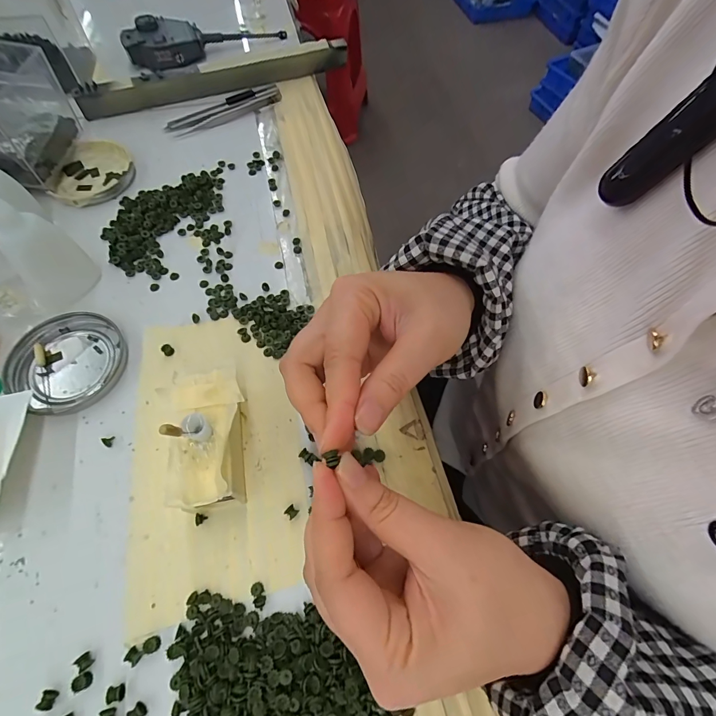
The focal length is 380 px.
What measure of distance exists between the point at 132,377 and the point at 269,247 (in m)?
0.153

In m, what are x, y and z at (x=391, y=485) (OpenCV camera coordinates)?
(0.022, 0.084, 0.249)

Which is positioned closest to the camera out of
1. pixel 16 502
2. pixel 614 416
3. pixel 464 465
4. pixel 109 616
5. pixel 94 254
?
pixel 614 416

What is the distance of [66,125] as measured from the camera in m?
0.365

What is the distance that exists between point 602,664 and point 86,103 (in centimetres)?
58.1

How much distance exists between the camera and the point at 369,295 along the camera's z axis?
188 mm

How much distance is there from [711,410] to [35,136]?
0.510 meters

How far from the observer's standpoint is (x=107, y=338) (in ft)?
0.945

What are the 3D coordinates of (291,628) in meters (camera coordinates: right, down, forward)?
(-0.037, 0.148, 0.207)

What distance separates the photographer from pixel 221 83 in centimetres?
42.1

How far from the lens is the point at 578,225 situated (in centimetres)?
21.1

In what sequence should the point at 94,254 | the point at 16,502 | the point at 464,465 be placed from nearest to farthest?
the point at 16,502 < the point at 94,254 < the point at 464,465

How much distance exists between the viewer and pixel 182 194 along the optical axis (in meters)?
0.349

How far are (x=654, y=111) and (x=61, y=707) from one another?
419 mm

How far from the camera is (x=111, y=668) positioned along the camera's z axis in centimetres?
20.1

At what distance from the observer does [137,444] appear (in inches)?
10.03

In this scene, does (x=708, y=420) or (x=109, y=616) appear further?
(x=109, y=616)

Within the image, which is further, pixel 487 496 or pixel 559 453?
pixel 487 496

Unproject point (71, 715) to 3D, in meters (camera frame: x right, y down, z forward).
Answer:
(-0.145, 0.182, 0.192)

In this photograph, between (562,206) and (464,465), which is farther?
(464,465)

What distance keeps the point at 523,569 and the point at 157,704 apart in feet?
0.648

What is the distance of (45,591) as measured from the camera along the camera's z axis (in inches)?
8.51

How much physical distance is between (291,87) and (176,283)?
11.25 inches
